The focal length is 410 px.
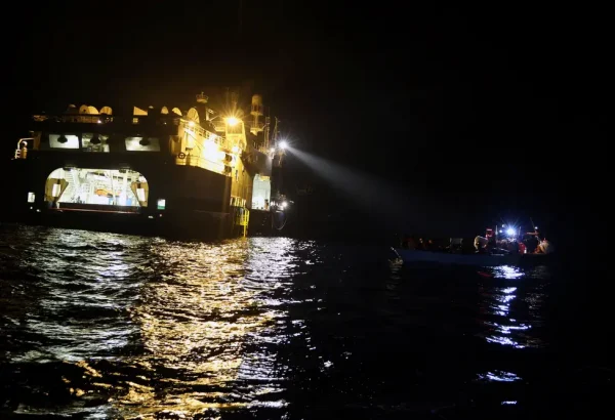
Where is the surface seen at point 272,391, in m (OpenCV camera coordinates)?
(-0.37, 1.90, 4.32)

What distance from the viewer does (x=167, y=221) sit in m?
30.3

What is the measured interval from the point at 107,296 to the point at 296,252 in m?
18.2

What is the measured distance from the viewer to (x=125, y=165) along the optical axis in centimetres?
3142

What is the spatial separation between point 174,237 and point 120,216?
4.07m

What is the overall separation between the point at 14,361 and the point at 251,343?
2812mm

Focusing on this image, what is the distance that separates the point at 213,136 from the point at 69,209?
14419 mm

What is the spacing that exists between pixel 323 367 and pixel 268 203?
53696 mm

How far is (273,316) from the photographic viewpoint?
7805mm

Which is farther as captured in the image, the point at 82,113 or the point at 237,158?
the point at 237,158

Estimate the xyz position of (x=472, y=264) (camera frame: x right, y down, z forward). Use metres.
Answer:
(9.61, 3.20, 24.11)

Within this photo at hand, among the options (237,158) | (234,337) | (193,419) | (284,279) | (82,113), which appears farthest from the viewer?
(237,158)

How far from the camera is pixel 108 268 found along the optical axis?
11750mm

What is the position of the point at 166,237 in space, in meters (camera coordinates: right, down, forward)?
(-10.13, 1.95, 29.66)

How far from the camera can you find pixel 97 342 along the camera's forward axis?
551 cm

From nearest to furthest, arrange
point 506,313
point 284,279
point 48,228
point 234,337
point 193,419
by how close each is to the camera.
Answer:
1. point 193,419
2. point 234,337
3. point 506,313
4. point 284,279
5. point 48,228

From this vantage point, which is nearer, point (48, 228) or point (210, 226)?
point (48, 228)

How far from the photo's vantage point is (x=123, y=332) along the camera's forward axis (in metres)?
6.05

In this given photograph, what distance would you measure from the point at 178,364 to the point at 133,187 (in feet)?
100

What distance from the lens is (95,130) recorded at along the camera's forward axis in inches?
1249

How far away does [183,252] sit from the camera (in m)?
18.8

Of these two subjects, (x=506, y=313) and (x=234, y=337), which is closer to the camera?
(x=234, y=337)

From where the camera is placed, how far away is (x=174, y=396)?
404 cm
